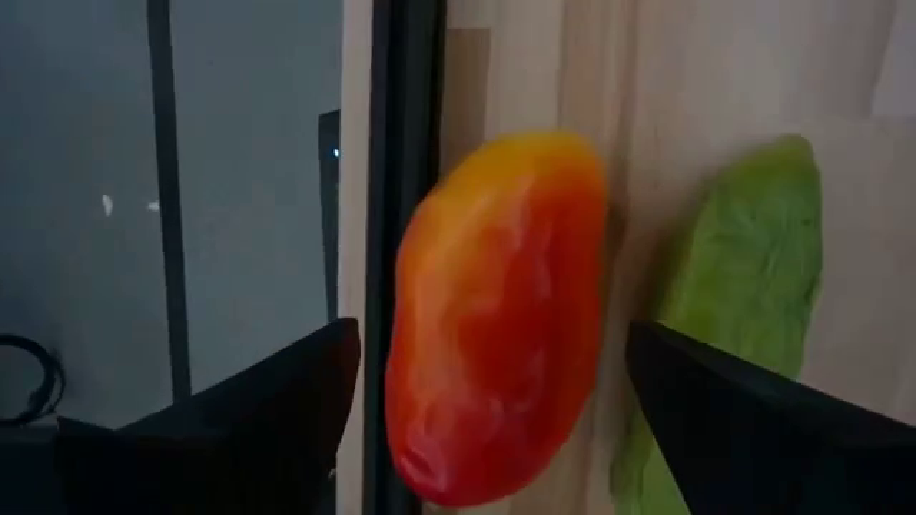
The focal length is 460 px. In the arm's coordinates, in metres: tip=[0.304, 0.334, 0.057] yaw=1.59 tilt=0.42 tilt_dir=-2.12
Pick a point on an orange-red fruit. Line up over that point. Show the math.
Orange-red fruit: at (501, 256)
Spot straight below the gripper: (503, 342)
Gap right in the picture ~ 0.004 m
Gap up in the picture ~ 0.022 m
Picture right, in the arm's axes = (cos(yaw), sin(yaw)) = (cos(1.59), sin(1.59)) = (-0.019, 1.000)
Picture up, in the arm's axes = (-sin(yaw), cos(yaw)) = (-1.000, -0.019)
Move = gap right * picture right + gap up * picture up = 0.004 * (-0.019, 1.000) + 0.022 * (-1.000, -0.019) = (-0.022, 0.004) m
Goal = tip + move = (0.304, 0.334) + (-0.022, 0.004) = (0.282, 0.338) m
Distance to move = sqrt((-0.022)**2 + 0.004**2) = 0.022 m
Already lined up (within 0.02 m)? 0.022 >= 0.02, so no
